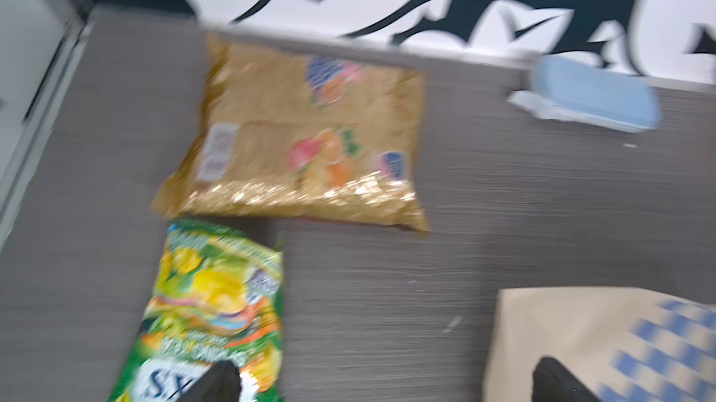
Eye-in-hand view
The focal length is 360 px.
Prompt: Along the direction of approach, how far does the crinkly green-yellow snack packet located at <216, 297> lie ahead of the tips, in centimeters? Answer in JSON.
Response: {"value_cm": 16.5}

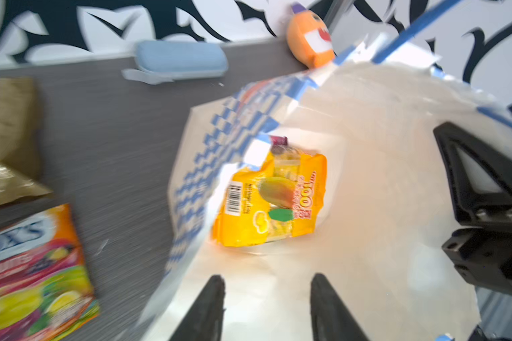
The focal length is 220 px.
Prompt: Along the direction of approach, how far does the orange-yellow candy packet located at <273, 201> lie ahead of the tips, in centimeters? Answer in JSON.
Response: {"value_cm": 19.2}

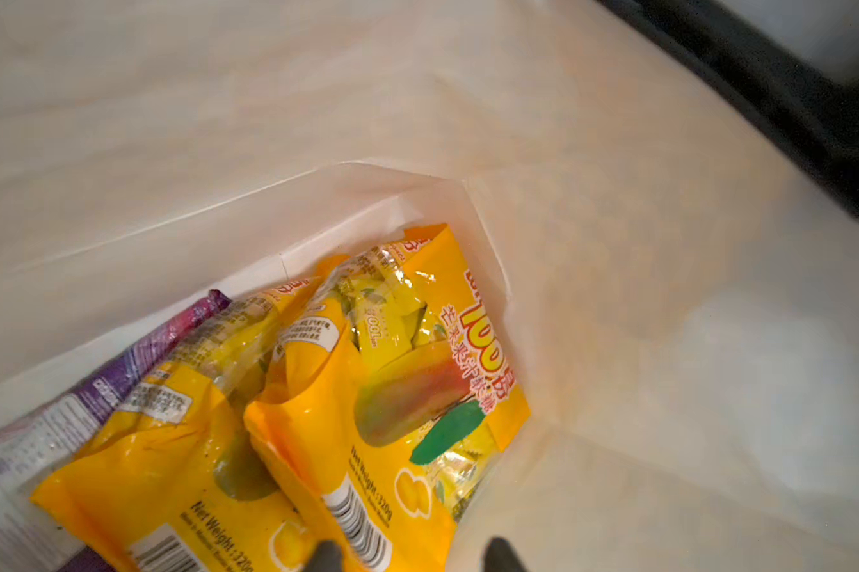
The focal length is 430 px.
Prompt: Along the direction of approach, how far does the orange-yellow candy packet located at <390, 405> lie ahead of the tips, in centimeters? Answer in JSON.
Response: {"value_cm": 10.4}

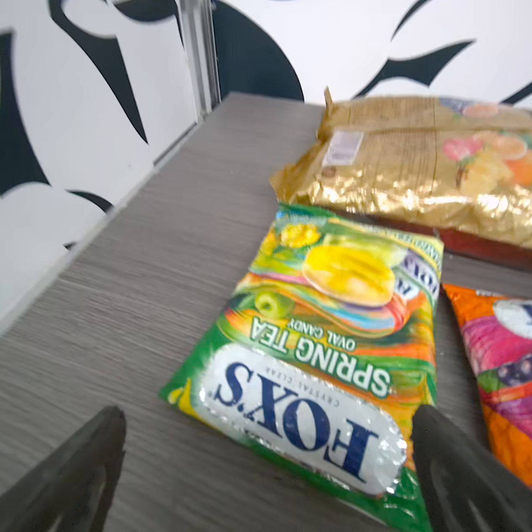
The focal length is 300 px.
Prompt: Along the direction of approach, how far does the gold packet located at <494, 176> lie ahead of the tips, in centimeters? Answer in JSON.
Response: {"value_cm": 13.5}

